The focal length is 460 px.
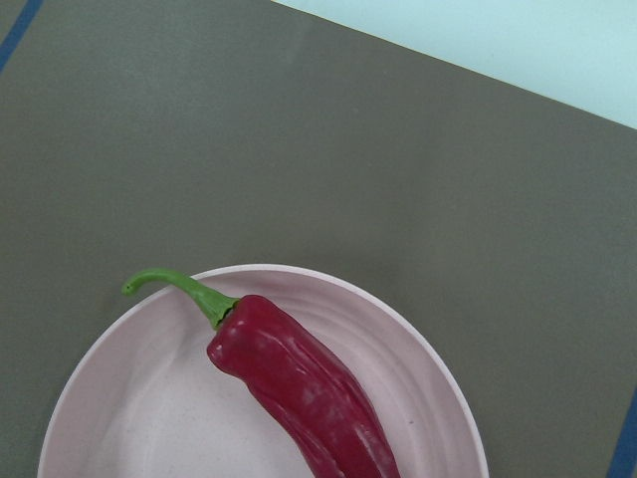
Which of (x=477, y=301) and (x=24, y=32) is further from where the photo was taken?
(x=24, y=32)

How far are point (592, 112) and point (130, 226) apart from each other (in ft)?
0.840

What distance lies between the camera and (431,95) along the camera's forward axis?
25.0 cm

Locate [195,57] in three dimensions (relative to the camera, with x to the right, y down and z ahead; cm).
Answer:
(-7.2, -10.7, 27.0)

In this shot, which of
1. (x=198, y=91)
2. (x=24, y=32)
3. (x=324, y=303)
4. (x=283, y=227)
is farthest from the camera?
(x=24, y=32)

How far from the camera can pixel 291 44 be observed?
0.265 metres

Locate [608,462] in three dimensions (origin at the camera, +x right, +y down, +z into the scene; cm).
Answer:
(13.3, 10.1, 21.0)

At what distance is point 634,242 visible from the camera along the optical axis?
0.740 ft

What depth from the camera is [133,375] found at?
230mm

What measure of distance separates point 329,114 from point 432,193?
0.071 metres

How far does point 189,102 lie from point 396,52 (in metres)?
0.120

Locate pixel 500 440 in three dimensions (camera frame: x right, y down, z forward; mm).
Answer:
(85, 93, 216)

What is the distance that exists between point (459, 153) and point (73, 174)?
0.216m

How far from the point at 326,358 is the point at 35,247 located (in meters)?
0.181

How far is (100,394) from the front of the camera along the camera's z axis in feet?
0.726

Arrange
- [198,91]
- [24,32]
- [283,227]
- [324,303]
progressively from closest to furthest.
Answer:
[324,303] < [283,227] < [198,91] < [24,32]

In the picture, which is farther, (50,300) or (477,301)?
(50,300)

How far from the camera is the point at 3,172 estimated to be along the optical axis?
0.269m

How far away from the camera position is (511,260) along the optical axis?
23.0 cm

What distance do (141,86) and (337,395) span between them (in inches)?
8.13

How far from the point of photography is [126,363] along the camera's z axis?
0.743 feet

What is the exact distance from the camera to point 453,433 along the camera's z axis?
0.654 ft

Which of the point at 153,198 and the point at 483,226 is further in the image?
the point at 153,198
